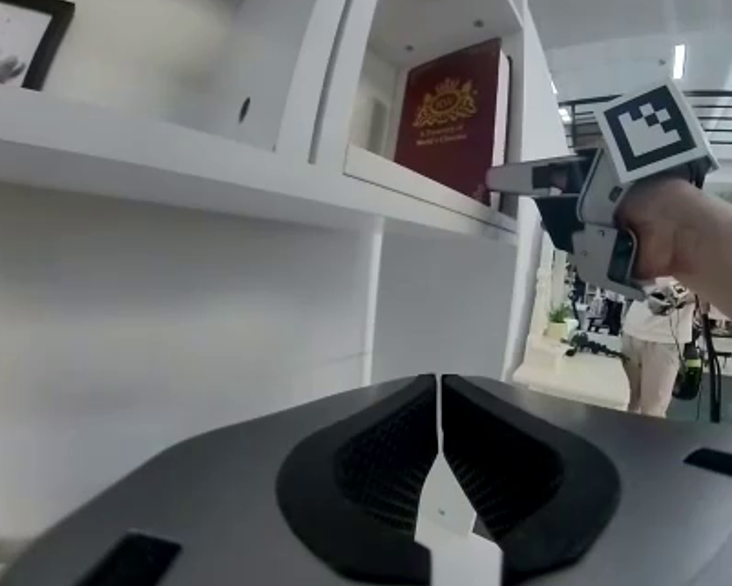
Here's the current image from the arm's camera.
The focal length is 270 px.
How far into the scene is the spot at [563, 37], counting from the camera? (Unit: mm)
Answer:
2248 mm
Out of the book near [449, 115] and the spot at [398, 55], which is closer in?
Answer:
the book near [449, 115]
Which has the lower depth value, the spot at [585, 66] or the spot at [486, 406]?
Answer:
the spot at [486, 406]
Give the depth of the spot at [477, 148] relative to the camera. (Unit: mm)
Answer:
266 mm
